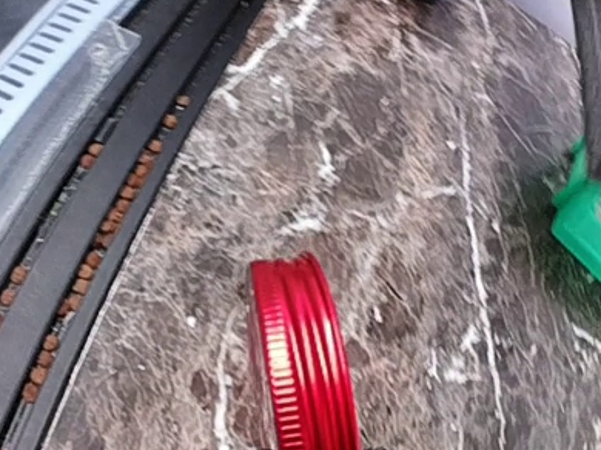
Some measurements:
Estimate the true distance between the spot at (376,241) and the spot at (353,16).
The distance is about 21.2 cm.

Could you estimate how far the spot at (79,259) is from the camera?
I'd estimate 24.1 cm.

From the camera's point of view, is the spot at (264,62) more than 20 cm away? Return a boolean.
True

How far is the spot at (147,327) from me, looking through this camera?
I'd estimate 23.9 cm.

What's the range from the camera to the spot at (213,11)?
It's about 35.6 cm away.

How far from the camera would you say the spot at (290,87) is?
Around 35.0 cm.

